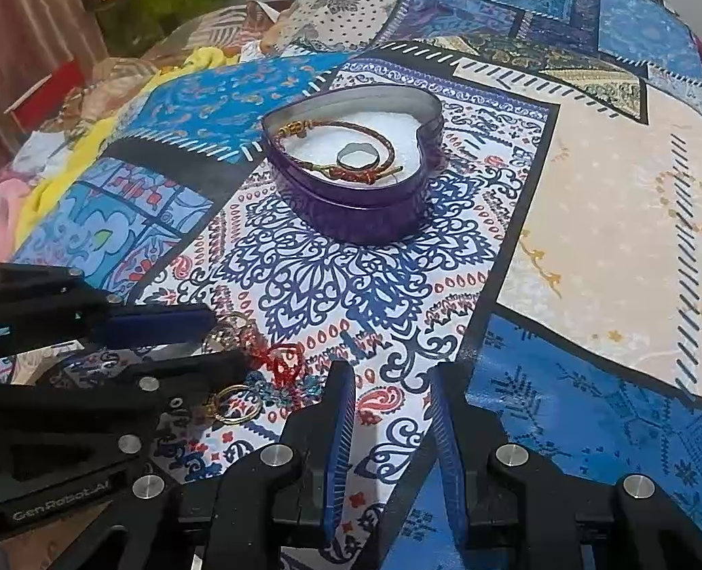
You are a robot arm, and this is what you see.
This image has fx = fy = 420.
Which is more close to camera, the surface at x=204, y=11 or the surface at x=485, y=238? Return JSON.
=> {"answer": "surface at x=485, y=238"}
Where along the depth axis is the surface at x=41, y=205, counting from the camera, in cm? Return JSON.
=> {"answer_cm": 42.6}
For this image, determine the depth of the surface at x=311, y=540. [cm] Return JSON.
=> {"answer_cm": 6.7}
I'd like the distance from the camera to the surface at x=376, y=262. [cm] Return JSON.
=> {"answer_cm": 18.6}
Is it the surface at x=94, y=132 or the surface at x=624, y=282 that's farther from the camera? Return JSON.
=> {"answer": "surface at x=94, y=132"}
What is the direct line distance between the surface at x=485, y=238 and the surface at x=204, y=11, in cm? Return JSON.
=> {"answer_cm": 183.2}
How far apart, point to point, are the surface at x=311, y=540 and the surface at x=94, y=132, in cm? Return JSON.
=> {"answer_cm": 64.7}
